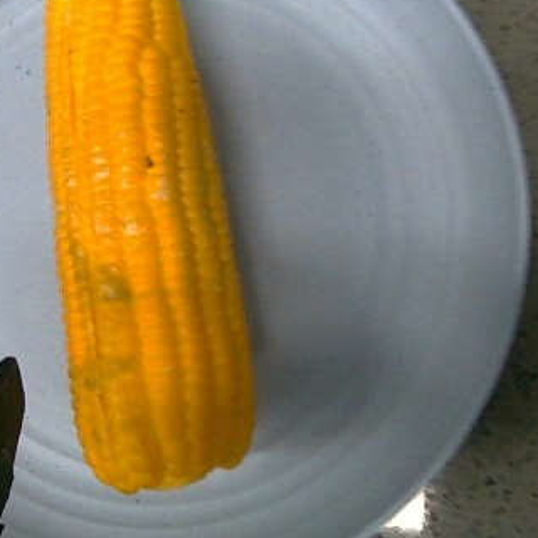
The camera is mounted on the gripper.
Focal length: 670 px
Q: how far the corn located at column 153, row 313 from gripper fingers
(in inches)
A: about 2.8 inches
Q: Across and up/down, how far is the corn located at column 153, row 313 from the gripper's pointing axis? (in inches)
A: left by 1.1 inches; down by 1.3 inches
